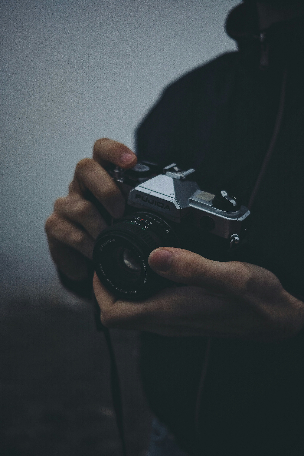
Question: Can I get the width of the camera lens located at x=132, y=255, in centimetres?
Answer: Approximately 6.1 cm.

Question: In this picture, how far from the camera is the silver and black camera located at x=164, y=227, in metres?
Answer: The silver and black camera located at x=164, y=227 sits about 0.251 m away.

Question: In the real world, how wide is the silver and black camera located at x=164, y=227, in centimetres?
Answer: The silver and black camera located at x=164, y=227: about 11.7 cm.

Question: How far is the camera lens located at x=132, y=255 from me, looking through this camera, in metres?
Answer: Maybe 0.257 m.

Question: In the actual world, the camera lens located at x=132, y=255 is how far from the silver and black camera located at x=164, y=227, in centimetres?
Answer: That's roughly 3.4 cm.

